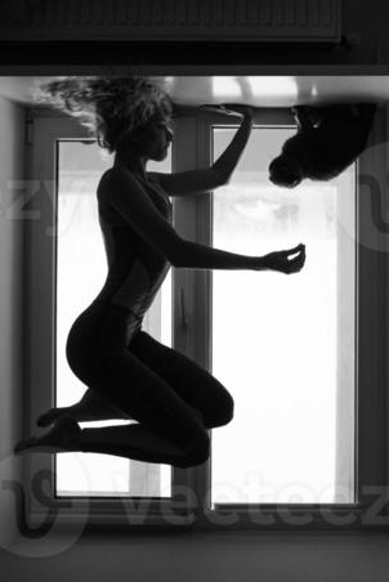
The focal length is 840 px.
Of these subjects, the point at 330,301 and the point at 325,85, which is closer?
the point at 325,85

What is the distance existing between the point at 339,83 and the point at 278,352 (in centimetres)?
87

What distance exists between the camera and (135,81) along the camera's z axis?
5.51ft

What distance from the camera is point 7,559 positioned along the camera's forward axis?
2.21 m

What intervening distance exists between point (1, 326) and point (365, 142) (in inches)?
40.7

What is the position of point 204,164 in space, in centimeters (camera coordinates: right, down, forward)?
(3, -35, 230)

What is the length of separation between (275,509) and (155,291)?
0.93 m

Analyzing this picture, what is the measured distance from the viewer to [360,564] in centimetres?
213

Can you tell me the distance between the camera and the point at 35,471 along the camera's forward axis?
7.73 ft

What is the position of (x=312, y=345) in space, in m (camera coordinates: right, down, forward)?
(0.33, 0.15, 2.34)

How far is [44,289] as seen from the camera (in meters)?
2.35

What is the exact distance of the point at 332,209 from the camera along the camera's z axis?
230 centimetres

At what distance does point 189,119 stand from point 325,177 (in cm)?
57

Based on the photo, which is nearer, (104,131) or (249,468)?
(104,131)

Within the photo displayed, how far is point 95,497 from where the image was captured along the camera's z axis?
2.39 meters

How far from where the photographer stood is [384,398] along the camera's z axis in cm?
225

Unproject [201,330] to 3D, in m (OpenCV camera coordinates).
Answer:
(0.02, 0.10, 2.31)

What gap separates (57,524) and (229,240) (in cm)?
90

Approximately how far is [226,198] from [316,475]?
2.65 feet

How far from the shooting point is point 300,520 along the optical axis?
2328 mm
